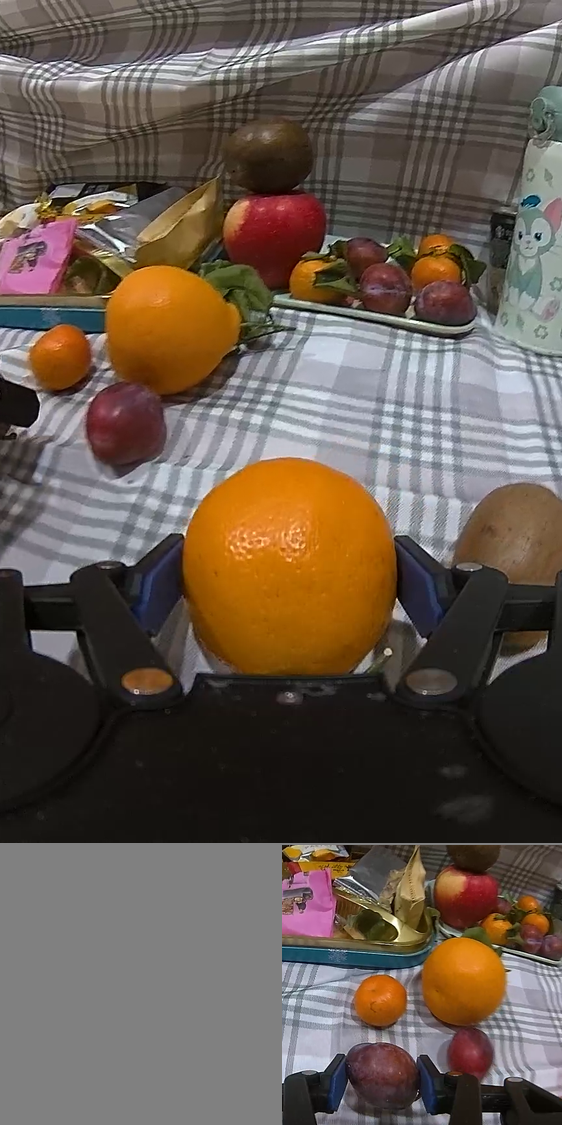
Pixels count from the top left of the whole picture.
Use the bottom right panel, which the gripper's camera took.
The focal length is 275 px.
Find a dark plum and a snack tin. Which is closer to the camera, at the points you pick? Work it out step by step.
Dark plum: at (382, 1075), depth ~ 12.9 cm
Snack tin: at (293, 947), depth ~ 22.6 cm
Comparison: 12.9 < 22.6
Closer: dark plum
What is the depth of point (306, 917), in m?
0.23
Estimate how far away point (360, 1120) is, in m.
0.17
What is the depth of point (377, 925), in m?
0.24
